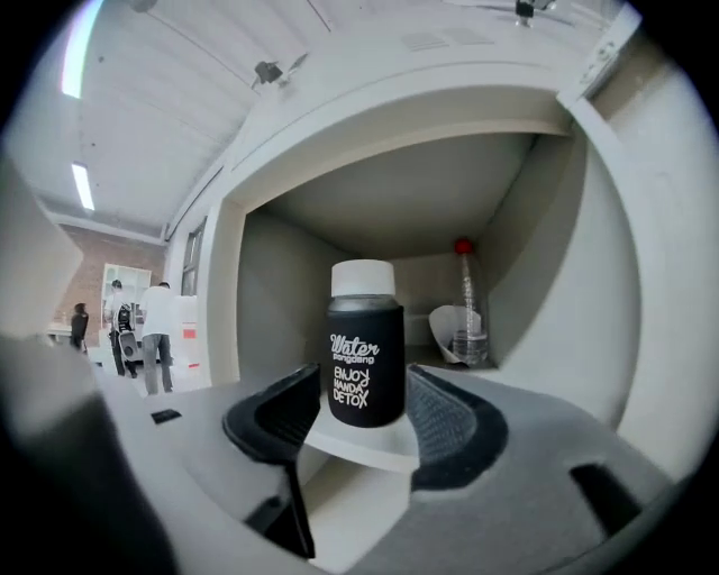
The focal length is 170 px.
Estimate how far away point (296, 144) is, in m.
0.079
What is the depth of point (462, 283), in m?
0.317
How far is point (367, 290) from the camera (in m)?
0.149
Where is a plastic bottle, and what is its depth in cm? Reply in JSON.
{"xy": [463, 302], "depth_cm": 31.2}
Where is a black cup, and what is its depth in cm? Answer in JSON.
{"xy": [365, 361], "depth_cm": 13.5}
